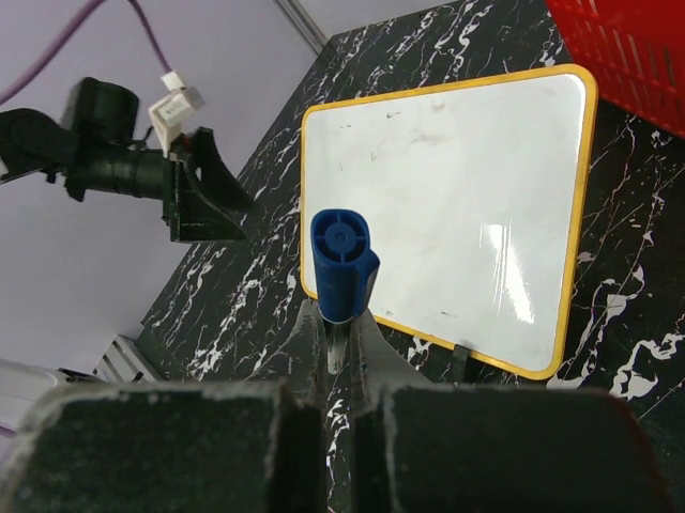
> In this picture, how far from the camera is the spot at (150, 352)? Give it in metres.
0.68
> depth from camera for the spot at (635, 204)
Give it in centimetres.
34
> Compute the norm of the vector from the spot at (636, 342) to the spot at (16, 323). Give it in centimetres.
84
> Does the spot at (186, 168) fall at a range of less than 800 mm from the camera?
Yes
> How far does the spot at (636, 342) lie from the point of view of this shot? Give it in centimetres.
30
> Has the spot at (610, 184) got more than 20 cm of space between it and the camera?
Yes
